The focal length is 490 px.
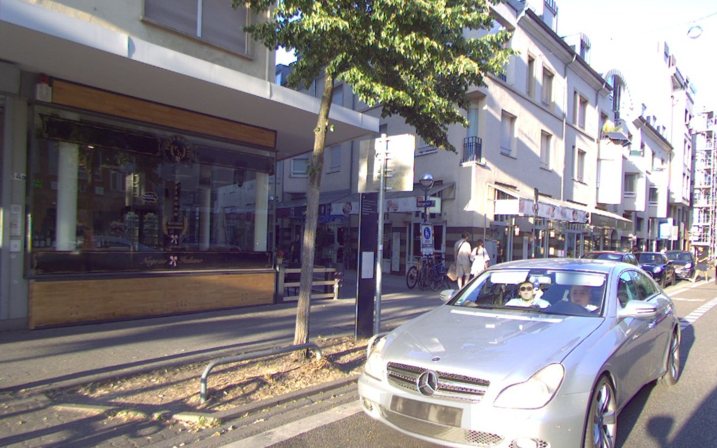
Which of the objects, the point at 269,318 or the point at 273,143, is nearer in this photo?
the point at 269,318

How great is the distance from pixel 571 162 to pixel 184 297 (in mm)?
21274

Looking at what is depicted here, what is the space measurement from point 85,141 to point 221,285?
3413 millimetres

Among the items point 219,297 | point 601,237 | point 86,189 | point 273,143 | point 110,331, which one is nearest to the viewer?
point 110,331

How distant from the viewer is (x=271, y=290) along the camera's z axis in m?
10.4

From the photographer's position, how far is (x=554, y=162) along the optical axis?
22.9 meters

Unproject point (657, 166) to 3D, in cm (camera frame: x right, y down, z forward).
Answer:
(2462, -457, 4072)

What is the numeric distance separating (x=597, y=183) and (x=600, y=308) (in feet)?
85.0

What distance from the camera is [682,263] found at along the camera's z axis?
2529 cm

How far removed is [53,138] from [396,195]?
1551 cm

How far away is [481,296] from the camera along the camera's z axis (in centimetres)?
539

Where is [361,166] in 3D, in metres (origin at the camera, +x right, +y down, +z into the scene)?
(0.05, -0.82, 7.30)

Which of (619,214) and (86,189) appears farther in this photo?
(619,214)

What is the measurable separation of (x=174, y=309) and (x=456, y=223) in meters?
11.7

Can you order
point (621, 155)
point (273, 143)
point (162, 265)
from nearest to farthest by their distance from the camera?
point (162, 265) → point (273, 143) → point (621, 155)

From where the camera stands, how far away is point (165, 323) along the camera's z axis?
801cm

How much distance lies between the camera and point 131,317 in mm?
8158

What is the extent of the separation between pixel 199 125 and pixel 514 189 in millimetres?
12436

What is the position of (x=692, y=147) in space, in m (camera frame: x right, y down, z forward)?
(31.52, -6.95, 46.71)

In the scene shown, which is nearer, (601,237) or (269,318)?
(269,318)

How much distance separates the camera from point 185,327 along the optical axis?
774 cm

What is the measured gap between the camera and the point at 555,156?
23.0m

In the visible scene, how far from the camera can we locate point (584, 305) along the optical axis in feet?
16.0
